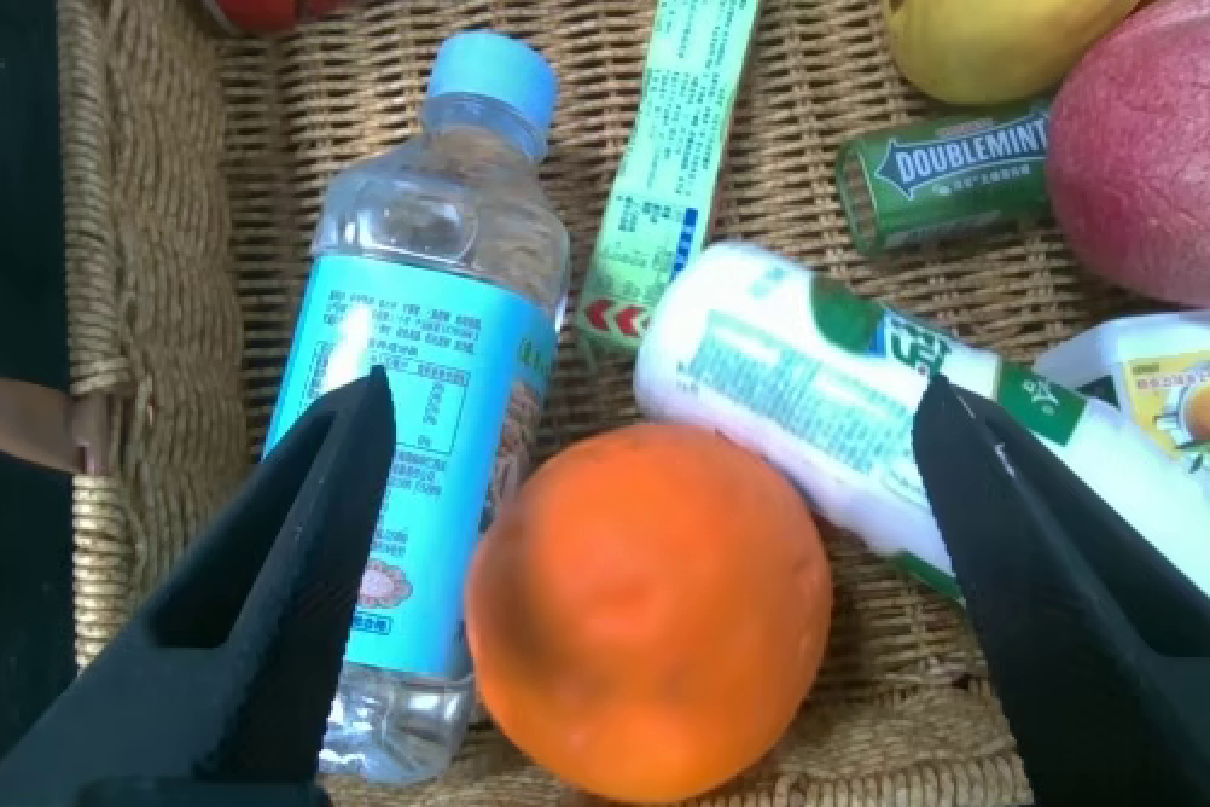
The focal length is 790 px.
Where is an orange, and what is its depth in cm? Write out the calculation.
Position in the image: (650, 571)
Edge pixels: (558, 773), (736, 447)
Size in pixels = sqrt((736 - 558)**2 + (773 - 447)**2) = 371 px
Physical size ~ 7.5 cm
Depth = focal length * physical size / size in pixels = 790 * 7.5 / 371 = 16.0 cm
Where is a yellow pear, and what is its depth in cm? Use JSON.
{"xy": [981, 49], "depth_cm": 19.4}
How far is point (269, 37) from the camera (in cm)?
23.8
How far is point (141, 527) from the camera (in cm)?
16.4
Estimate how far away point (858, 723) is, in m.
0.192
